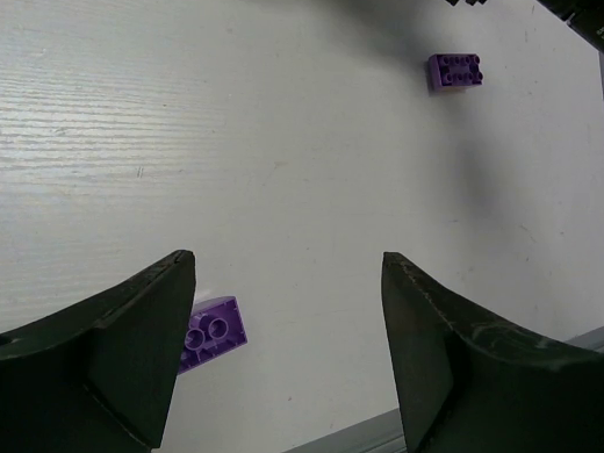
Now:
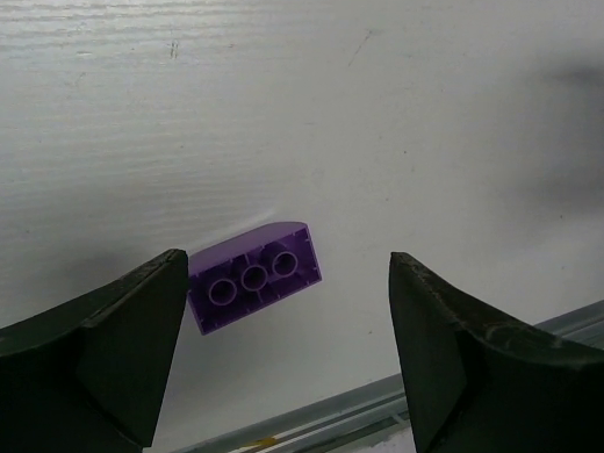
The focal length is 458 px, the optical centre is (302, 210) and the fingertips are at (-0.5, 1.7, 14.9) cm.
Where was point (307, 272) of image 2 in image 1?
[235, 337]
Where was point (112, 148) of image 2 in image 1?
[89, 239]
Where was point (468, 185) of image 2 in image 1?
[358, 274]
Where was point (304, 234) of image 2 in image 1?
[233, 304]
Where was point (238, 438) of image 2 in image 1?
out of view
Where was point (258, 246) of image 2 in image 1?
[198, 313]
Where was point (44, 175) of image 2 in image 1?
[36, 258]
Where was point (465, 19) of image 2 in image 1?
[343, 156]
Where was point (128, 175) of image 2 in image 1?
[99, 260]
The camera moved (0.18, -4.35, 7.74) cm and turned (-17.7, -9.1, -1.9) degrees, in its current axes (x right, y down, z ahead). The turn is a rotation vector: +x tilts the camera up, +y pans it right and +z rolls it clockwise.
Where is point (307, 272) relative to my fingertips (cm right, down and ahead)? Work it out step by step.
Match in image 1: (235, 337)
Lens distortion: small
Corrected for the turn = (235, 337) rotated by (17.7, 9.1, 1.9) degrees = (308, 191)
Disparity in y = 191 − 272 = -81 px
Pixels from centre = 191 − 210 = -19 px
Depth = (focal length × move down − pixels from centre × move ahead) ÷ disparity = (458 × (-4.35) − (-19) × 7.74) ÷ (-81) = (-1992.3 − (-147.06)) ÷ (-81) = -1845.24 ÷ (-81) = 22.8 cm
Right of the camera = (x − centre x) × depth ÷ focal length = (307 − 302) × 22.8 ÷ 458 = 0.2 cm
Down from the camera = (y − centre y) × depth ÷ focal length = (272 − 210) × 22.8 ÷ 458 = 3.1 cm
Offset = (right, down, depth) − fingertips = (0.2, 3.1, 22.8) − (-0.5, 1.7, 14.9) = (0.7, 1.4, 7.9) cm
If I closed now, would that point be between the fingertips? no
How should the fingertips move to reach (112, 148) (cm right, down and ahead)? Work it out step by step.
Match in image 1: (89, 239)
Lens distortion: small
Corrected for the turn = (89, 239) rotated by (17.7, 9.1, 1.9) degrees = (169, 92)
Disparity in x = 169 − 112 = 57 px
Pixels from centre = 169 − 302 = -133 px
Depth = (focal length × move right − pixels from centre × move ahead) ÷ disparity = (458 × 0.18 − (-133) × 7.74) ÷ 57 = (82.44 − (-1029.42)) ÷ 57 = 1111.86 ÷ 57 = 19.5 cm
Right of the camera = (x − centre x) × depth ÷ focal length = (112 − 302) × 19.5 ÷ 458 = -8.1 cm
Down from the camera = (y − centre y) × depth ÷ focal length = (148 − 210) × 19.5 ÷ 458 = -2.6 cm
Offset = (right, down, depth) − fingertips = (-8.1, -2.6, 19.5) − (-0.5, 1.7, 14.9) = (-7.6, -4.3, 4.6) cm
If I closed now, would that point be between the fingertips? no
